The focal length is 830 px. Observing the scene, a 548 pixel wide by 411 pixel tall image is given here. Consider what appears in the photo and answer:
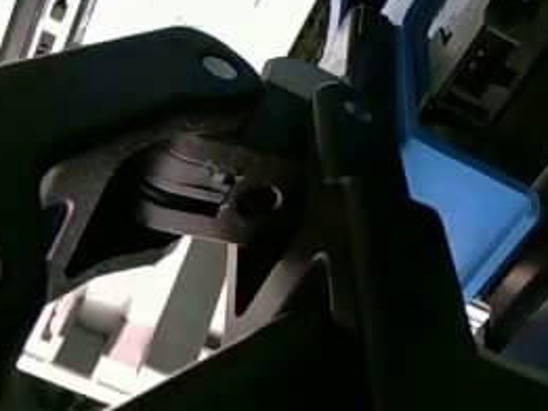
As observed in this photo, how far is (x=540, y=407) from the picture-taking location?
0.081 meters

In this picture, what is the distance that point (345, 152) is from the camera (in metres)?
0.105

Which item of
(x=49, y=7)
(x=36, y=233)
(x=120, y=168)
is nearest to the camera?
(x=36, y=233)

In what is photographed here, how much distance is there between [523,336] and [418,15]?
0.211 feet

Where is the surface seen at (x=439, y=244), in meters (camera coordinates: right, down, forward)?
(0.019, 0.004, 0.095)

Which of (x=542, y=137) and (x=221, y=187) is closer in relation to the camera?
(x=221, y=187)

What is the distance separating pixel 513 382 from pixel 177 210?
48mm

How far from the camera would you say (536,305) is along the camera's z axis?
0.122 m

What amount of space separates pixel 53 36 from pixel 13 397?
279 millimetres

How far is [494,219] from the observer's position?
0.132 m

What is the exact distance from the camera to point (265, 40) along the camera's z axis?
33.1cm

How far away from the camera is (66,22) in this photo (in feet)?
1.080

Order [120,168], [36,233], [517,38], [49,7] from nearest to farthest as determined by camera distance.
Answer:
[36,233] → [120,168] → [517,38] → [49,7]

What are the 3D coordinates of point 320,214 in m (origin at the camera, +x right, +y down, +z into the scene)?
(0.006, 0.001, 0.099)

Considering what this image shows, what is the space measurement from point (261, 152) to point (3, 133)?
3.3 centimetres

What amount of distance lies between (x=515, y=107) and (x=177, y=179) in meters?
0.058

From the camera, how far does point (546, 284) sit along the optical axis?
122 millimetres

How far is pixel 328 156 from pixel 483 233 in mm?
43

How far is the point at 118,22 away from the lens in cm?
33.5

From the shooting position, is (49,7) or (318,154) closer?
(318,154)

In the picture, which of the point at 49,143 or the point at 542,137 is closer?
the point at 49,143

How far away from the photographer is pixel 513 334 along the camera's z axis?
0.407 ft

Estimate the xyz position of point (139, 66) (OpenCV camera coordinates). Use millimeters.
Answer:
(-16, -17, 103)
